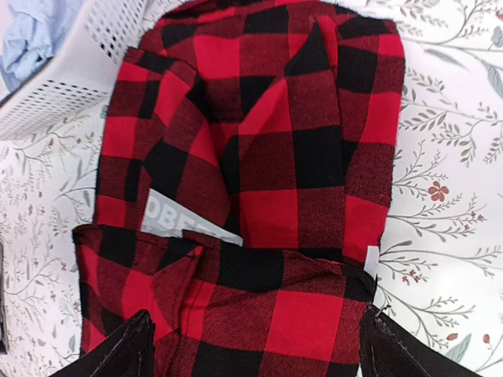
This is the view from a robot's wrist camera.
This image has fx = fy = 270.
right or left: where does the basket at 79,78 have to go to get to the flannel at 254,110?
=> right
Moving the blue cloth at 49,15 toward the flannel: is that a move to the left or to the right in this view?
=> right
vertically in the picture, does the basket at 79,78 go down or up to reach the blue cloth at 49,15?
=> up
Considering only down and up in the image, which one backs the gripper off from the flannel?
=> down
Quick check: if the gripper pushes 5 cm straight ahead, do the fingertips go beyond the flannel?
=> No.
